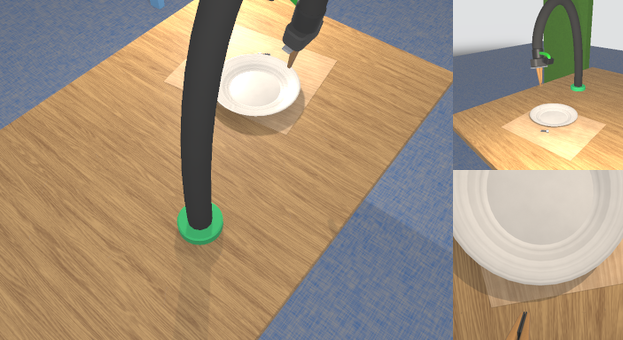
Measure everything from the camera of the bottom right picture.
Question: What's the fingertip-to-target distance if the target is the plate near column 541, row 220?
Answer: Roughly 13.8 centimeters

